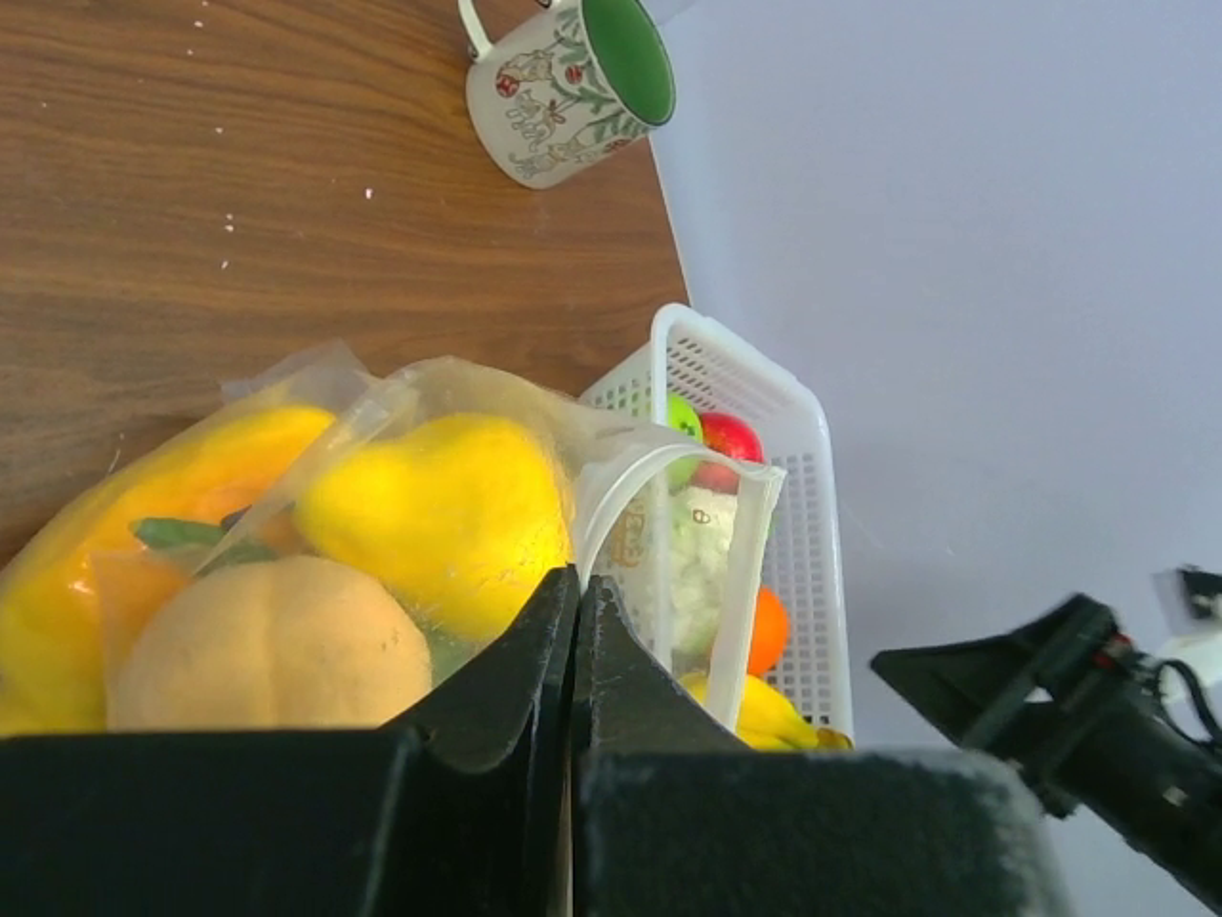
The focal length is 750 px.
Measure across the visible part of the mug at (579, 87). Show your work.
Physical size ~ 14.4 cm
Edges: (466, 97), (672, 80)
Apparent size = sqrt((672 - 466)**2 + (97 - 80)**2) = 207 px
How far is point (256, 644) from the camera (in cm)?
20.5
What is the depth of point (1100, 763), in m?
0.360
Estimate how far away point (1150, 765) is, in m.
0.348
